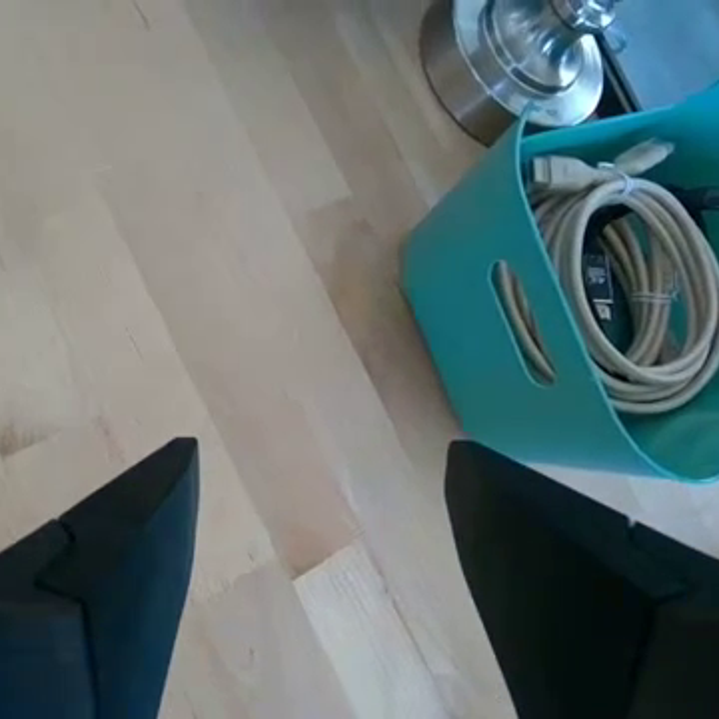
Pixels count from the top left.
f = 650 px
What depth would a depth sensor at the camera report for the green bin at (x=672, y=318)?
About 413 mm
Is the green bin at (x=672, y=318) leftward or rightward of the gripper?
Right
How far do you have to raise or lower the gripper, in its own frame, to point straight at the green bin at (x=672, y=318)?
Down 66 mm
